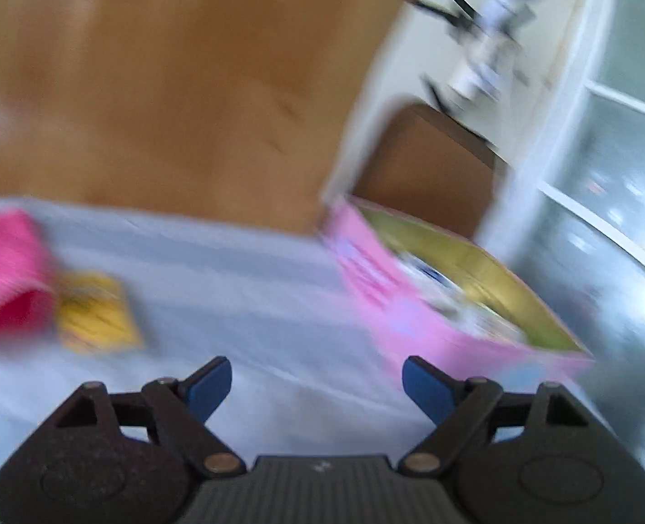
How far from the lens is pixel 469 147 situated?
52.7cm

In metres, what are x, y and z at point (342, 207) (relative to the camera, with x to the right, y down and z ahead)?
(0.027, -0.072, 0.444)

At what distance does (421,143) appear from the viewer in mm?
491

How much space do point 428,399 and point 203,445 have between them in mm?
81

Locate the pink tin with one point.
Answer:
[441,289]

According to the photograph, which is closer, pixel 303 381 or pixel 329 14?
pixel 303 381

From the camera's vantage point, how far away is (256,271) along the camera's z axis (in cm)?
32.1

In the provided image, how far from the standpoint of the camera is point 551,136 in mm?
542

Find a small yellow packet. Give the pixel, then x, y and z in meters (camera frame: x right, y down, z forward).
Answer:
(98, 312), at (-0.146, 0.031, 0.183)

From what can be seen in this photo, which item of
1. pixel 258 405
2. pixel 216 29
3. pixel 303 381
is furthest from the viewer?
pixel 216 29

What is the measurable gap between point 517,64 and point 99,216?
2.346 ft

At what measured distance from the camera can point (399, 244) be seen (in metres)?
0.516

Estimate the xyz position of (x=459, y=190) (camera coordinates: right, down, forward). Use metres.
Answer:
(0.248, -0.131, 0.569)

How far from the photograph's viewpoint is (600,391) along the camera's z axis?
1.345 feet

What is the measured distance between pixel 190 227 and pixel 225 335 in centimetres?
16.3

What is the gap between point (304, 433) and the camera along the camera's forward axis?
17.9cm

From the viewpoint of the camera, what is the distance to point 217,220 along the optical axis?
1.483 feet

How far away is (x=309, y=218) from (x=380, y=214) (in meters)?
0.110

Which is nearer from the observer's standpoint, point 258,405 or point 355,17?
point 258,405
